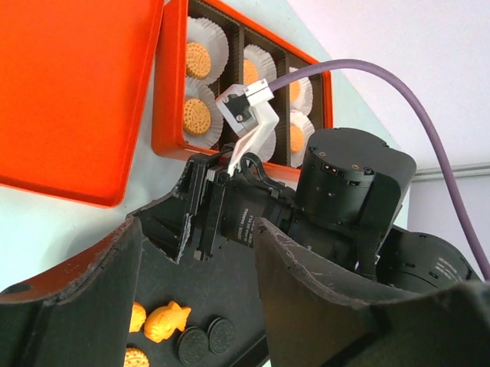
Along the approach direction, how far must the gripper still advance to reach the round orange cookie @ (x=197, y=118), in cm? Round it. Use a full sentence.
To be level with the round orange cookie @ (x=197, y=118), the gripper must still advance 25 centimetres.
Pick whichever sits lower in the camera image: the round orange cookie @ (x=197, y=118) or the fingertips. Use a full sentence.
The fingertips are lower in the camera image.
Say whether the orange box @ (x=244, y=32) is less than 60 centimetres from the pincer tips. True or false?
true
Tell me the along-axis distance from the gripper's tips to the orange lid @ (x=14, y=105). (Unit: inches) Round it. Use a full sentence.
Ignoring sideways offset, the orange lid @ (x=14, y=105) is ahead of the fingertips along the gripper's pointing direction by 7 inches.
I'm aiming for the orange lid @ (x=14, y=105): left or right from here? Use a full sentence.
Measured against the claw, the orange lid @ (x=14, y=105) lies left.
